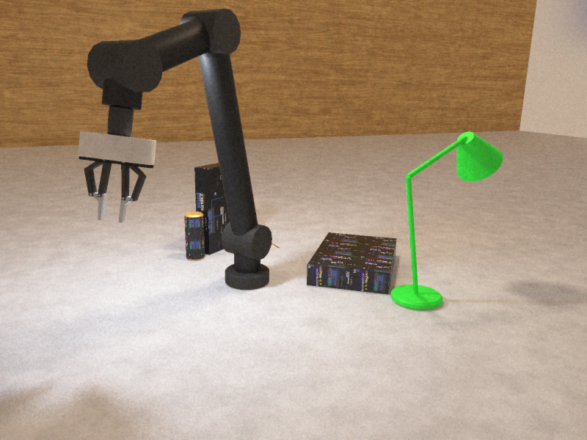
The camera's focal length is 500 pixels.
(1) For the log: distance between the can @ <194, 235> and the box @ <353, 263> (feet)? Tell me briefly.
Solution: approx 1.5 feet
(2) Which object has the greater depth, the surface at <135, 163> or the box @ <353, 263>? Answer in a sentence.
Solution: The box @ <353, 263> is the farther one.
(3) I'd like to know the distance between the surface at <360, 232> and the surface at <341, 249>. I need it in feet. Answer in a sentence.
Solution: That's roughly 1.3 feet.
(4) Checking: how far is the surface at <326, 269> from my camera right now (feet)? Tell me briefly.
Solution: Approximately 4.1 feet.
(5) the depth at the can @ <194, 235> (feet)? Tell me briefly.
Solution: 4.6 feet from the camera.
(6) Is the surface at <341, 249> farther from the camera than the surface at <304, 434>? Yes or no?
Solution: yes
